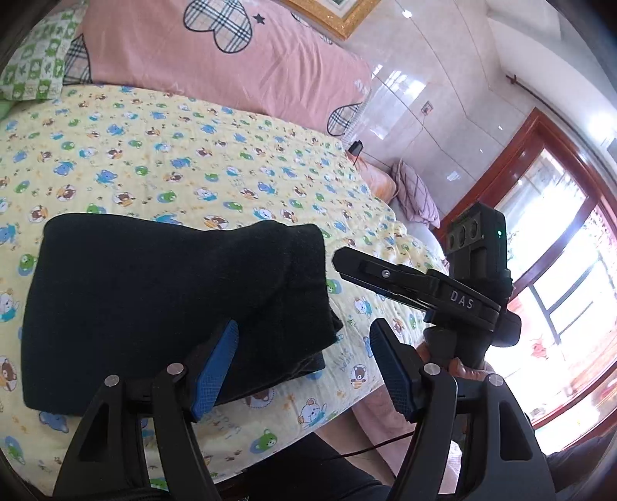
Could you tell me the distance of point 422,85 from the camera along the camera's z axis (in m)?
1.006

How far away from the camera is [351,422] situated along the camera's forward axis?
0.801m

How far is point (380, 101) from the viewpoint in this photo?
1015 mm

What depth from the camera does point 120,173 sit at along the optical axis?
0.253 m

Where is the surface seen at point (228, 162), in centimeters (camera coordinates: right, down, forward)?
(-13.8, -17.4, 39.3)

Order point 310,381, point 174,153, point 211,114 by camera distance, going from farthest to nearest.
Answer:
1. point 211,114
2. point 174,153
3. point 310,381

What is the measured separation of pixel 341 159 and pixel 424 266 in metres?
0.421

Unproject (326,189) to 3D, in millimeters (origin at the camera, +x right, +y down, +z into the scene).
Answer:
(50, -152, 505)

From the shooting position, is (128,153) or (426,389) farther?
(128,153)

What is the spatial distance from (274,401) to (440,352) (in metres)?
0.127

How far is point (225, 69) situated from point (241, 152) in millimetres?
291

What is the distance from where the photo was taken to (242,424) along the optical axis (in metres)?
0.137

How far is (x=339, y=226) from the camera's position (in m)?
0.417

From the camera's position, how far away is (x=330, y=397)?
0.185 meters

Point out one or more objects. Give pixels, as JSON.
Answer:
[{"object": "black pants", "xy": [162, 293]}]

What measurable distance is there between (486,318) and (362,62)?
3.400ft

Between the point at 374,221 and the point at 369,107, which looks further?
the point at 369,107

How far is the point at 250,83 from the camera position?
518 millimetres
